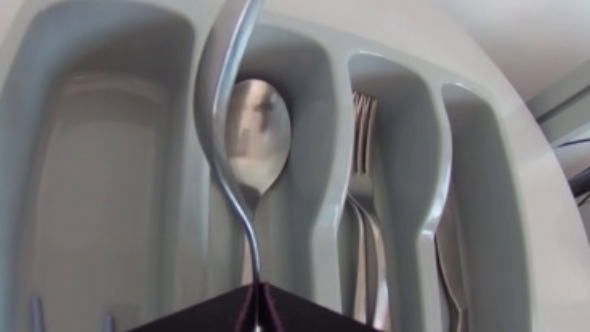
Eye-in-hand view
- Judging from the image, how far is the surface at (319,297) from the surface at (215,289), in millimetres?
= 48
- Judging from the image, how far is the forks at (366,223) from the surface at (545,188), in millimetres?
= 274
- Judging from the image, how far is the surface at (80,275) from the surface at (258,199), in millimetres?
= 93
